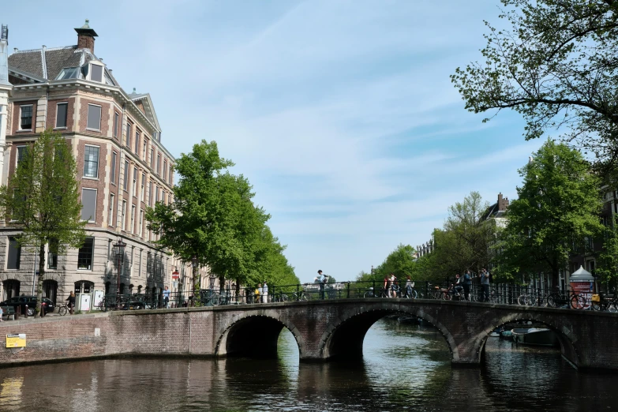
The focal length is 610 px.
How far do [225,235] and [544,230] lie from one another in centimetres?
2206

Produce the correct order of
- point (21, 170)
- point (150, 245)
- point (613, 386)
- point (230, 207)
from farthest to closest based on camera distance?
point (150, 245) → point (230, 207) → point (21, 170) → point (613, 386)

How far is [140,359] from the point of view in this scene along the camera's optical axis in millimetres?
34875

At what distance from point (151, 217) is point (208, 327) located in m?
11.8

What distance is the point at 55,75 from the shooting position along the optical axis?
48.0m

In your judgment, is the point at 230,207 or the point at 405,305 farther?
the point at 230,207

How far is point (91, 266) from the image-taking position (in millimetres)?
45281

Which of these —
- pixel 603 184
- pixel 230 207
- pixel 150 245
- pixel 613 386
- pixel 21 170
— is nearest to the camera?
pixel 603 184

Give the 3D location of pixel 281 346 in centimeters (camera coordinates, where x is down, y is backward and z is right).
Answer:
(1107, -4838, -218)

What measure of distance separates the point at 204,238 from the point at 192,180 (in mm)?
4845

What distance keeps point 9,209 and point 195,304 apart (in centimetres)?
1245

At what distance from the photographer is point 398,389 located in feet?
79.5

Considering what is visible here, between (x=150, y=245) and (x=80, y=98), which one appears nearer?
(x=80, y=98)

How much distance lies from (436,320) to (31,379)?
63.9 ft

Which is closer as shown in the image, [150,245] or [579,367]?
[579,367]

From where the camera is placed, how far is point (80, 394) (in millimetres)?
21656

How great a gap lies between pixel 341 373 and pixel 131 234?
96.3 ft

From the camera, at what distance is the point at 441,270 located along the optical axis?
207 ft

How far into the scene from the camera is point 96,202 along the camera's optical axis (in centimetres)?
4631

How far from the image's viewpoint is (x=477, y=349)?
3153cm

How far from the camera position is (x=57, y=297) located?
143 ft

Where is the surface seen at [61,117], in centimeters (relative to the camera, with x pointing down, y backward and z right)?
(-673, -4644, -1873)

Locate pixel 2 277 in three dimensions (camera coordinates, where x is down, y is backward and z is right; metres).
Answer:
(5.21, -44.66, -22.33)
